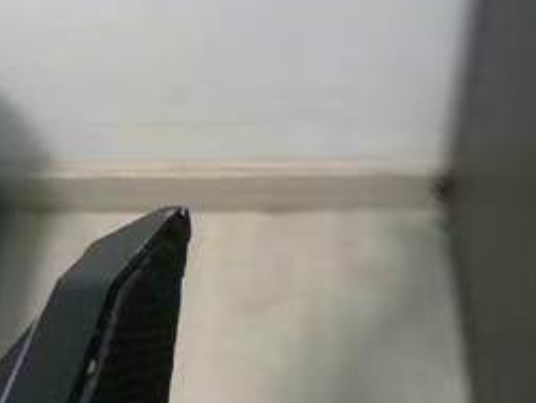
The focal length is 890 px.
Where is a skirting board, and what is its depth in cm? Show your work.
Location: (318, 187)
Edges: (1, 190), (434, 186)
Apparent size = sqrt((434 - 1)^2 + (190 - 186)^2) = 433 px
Physical size ≈ 43.5 cm
Distance from the camera = focal length * physical size / apparent size = 890 * 43.5 / 433 = 89.4 cm
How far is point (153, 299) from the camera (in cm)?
9.3
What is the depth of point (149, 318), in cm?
9.1
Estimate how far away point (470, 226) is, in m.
0.762
